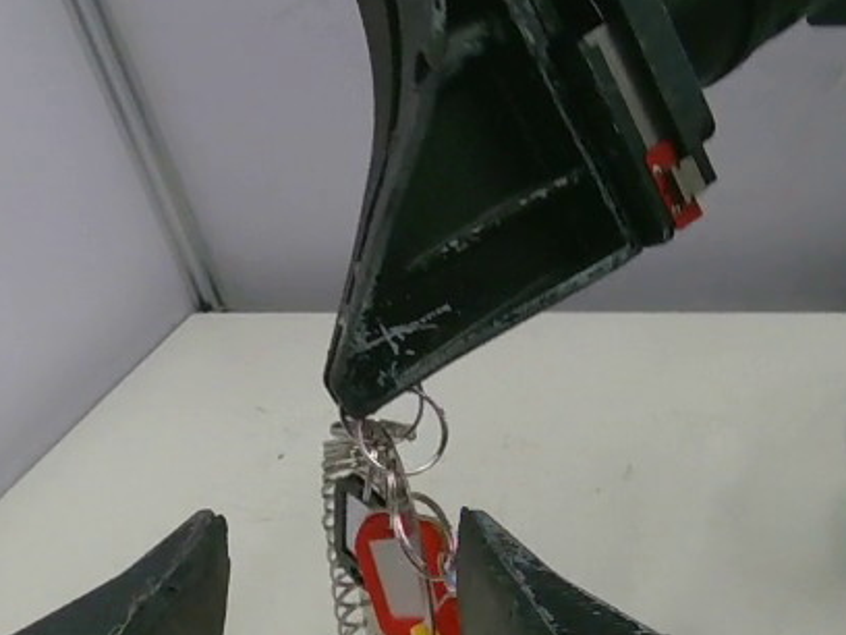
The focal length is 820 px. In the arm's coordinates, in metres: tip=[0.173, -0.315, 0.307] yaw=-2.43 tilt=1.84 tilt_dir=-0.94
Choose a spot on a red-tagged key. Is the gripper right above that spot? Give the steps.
Red-tagged key: at (397, 588)
Where the gripper would land: below the picture
Gap right in the picture ~ -0.001 m
Gap up in the picture ~ 0.031 m
Picture right, in the arm's axes = (cos(yaw), sin(yaw)) = (cos(-2.43), sin(-2.43)) = (-0.757, -0.653)
Picture up, in the arm's axes = (-sin(yaw), cos(yaw)) = (0.653, -0.757)
Move = gap right * picture right + gap up * picture up = -0.001 * (-0.757, -0.653) + 0.031 * (0.653, -0.757) = (0.021, -0.023) m
Target = tip + move = (0.173, -0.315) + (0.021, -0.023) = (0.194, -0.338) m
Distance to move = sqrt(0.021**2 + (-0.023)**2) = 0.031 m
Lined up (within 0.02 m)? 0.031 >= 0.02, so no
